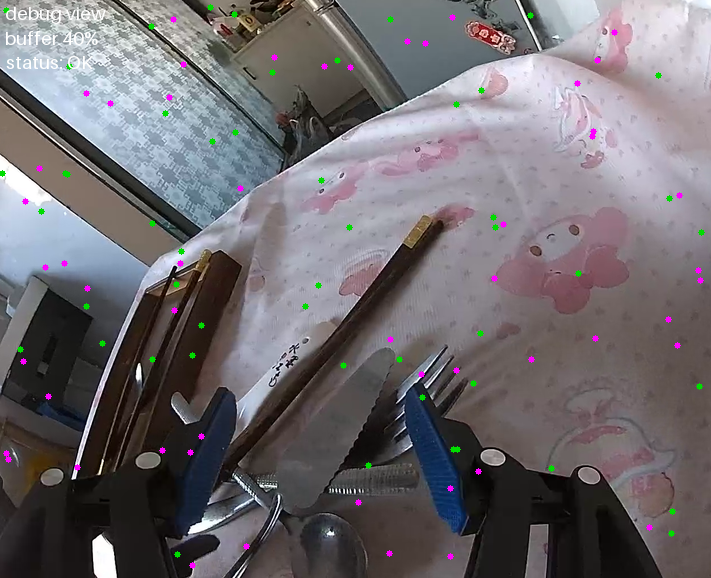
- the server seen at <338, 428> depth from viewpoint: 0.14 metres.
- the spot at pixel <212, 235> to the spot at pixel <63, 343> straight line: 0.84 metres.
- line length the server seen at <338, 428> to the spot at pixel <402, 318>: 0.06 metres.
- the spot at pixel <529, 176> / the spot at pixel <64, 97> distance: 1.18 metres.
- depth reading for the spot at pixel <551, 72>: 0.16 metres.
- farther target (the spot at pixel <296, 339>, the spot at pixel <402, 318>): The spot at pixel <296, 339>.
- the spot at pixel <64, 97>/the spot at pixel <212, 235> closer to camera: The spot at pixel <212, 235>.
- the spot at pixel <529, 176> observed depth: 0.17 metres.
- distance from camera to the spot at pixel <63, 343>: 0.78 metres.
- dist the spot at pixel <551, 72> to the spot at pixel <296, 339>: 0.24 metres.
